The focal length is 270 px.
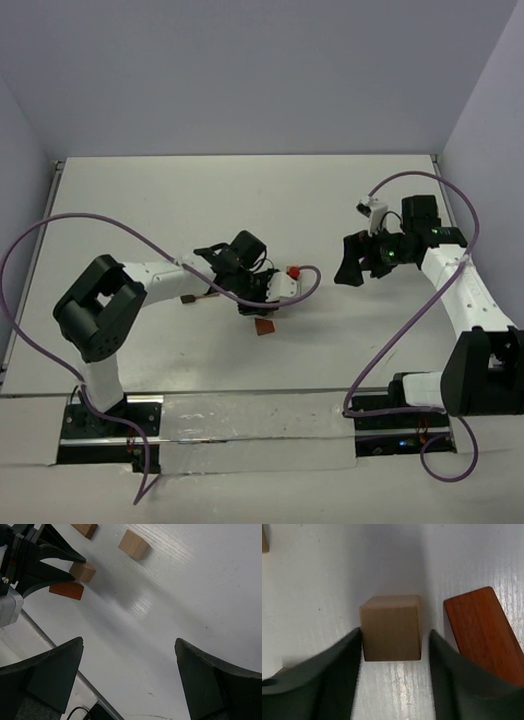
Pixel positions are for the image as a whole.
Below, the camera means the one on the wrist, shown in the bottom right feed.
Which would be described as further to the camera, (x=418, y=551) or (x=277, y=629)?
(x=277, y=629)

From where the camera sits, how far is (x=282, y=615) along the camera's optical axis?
173 millimetres

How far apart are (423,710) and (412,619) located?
0.248ft

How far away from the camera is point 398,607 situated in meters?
0.132

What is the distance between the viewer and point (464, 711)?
0.209 ft

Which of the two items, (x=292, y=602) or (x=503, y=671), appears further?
(x=292, y=602)

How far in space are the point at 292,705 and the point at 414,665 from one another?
113mm

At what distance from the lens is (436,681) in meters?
0.117

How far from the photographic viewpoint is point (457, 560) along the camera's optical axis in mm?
149

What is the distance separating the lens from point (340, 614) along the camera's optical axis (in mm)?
168

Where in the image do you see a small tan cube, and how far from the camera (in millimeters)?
(390, 627), 135 millimeters

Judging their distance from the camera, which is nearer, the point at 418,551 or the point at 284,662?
the point at 418,551

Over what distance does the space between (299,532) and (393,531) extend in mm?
56

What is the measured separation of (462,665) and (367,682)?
9.7 centimetres

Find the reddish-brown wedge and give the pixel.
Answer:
(484,634)

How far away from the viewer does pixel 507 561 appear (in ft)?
0.476

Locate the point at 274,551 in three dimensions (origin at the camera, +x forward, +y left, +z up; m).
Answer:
(0.162, 0.072, 0.043)

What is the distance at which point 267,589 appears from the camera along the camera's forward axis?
0.557 feet

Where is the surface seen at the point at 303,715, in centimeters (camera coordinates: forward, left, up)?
(7.1, 2.3, -2.4)
